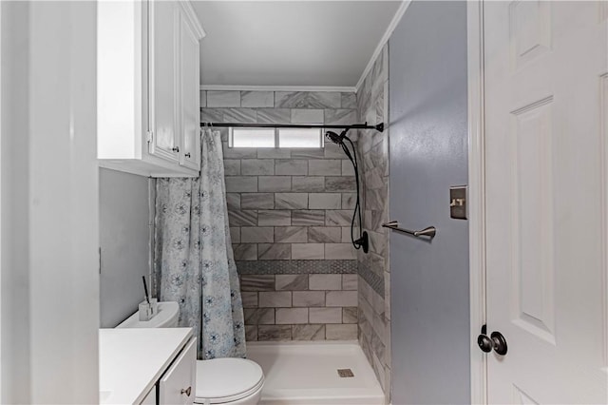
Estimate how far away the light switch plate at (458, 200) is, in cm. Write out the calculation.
Opposite edges: (458, 185), (458, 219)
Actual size: about 12.0 cm
Apparent size = 219 - 185 = 34 px
Focal length: about 360 px
Distance = focal length * actual size / apparent size = 360 * 12.0 / 34 = 127.1 cm
